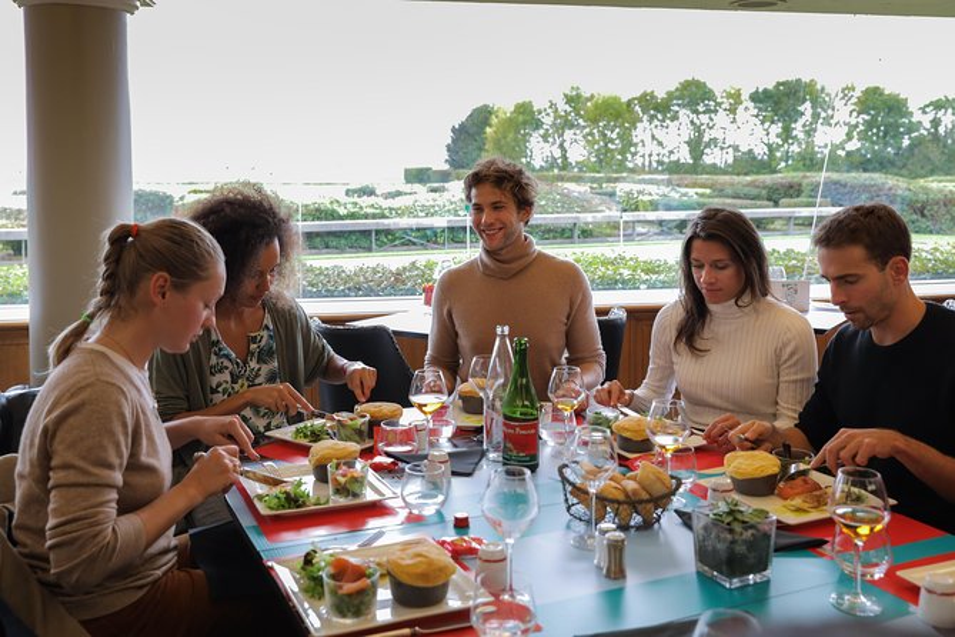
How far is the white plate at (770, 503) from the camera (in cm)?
187.6
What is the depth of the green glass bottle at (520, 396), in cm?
219.7
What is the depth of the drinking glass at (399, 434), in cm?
233.8
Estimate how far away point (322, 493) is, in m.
2.064
